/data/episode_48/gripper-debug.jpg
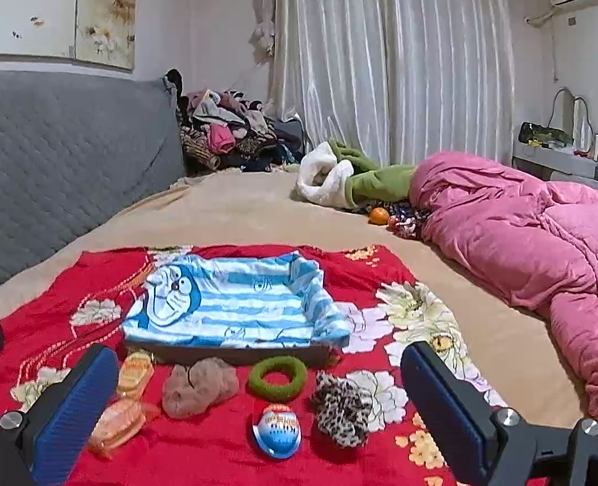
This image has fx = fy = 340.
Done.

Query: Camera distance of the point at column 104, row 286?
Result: 0.624 metres
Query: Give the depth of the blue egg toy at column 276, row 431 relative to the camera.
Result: 0.307 metres
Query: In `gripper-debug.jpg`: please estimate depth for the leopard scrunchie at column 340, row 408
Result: 0.344 metres
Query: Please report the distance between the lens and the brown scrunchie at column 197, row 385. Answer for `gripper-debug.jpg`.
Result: 0.363 metres
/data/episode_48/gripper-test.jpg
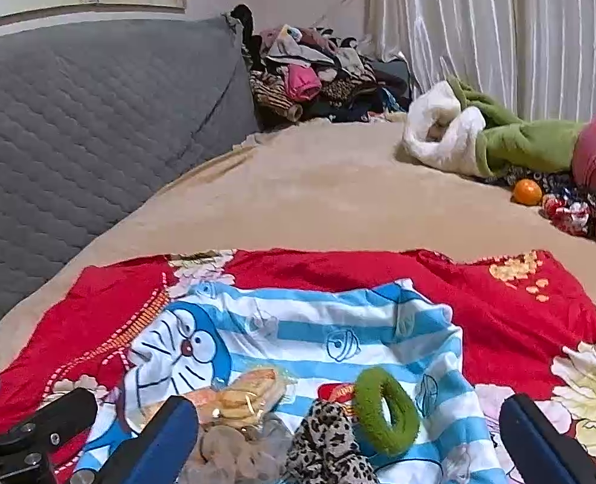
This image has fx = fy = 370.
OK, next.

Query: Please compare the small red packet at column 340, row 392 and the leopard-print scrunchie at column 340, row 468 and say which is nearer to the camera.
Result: the leopard-print scrunchie
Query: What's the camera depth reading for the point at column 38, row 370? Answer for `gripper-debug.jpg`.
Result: 0.369 metres
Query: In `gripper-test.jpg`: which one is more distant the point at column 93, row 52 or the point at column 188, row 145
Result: the point at column 188, row 145
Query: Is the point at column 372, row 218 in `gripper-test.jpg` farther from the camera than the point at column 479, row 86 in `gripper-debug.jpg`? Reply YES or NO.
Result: NO
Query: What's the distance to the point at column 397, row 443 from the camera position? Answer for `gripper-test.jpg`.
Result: 0.230 metres
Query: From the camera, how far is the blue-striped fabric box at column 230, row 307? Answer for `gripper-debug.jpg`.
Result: 0.598 metres
